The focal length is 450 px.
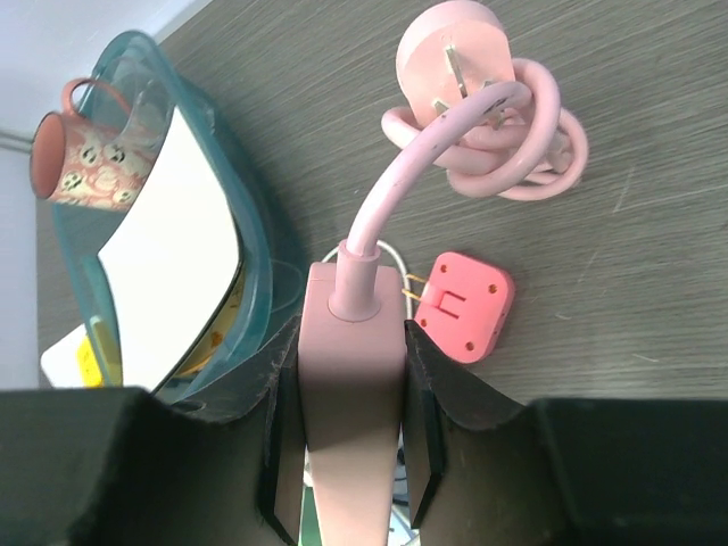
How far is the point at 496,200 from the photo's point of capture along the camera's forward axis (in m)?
0.294

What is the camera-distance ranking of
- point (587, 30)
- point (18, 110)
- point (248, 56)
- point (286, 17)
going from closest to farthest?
point (587, 30), point (286, 17), point (248, 56), point (18, 110)

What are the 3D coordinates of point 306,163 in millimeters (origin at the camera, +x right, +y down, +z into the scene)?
(-52, -97, 394)

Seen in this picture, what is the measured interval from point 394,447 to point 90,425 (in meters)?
0.102

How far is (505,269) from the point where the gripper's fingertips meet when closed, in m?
0.170

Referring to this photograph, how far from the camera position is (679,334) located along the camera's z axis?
234 mm

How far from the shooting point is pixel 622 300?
0.820ft

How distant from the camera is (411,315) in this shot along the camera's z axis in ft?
1.066

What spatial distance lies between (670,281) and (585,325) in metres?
0.050

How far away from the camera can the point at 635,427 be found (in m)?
0.032

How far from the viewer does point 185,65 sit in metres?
0.512

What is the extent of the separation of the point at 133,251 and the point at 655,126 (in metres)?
0.454

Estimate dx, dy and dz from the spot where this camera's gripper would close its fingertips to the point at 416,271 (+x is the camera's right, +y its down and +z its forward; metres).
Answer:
(0.040, -0.019, 0.178)

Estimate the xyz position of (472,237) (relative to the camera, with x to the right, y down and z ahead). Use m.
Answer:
(0.073, -0.024, 0.304)

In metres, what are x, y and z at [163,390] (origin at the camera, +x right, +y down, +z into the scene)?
(-0.170, 0.099, 0.372)

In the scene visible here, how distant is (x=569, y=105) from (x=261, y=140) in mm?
278

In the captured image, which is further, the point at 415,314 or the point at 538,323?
the point at 415,314

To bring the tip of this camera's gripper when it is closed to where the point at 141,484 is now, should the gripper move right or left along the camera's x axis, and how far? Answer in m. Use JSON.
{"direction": "left", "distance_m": 0.016}

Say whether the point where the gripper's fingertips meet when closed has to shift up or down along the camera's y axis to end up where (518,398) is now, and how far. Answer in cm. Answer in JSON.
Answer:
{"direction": "down", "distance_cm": 6.2}

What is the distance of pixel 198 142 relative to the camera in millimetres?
349

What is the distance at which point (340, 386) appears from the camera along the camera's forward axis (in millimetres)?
108

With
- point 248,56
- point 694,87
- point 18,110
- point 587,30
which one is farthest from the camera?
point 18,110

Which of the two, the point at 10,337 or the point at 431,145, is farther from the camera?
the point at 10,337

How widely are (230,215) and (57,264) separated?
0.533 m

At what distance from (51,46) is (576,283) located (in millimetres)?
700

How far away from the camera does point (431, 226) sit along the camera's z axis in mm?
322

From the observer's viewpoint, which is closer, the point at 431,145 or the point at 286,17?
the point at 431,145
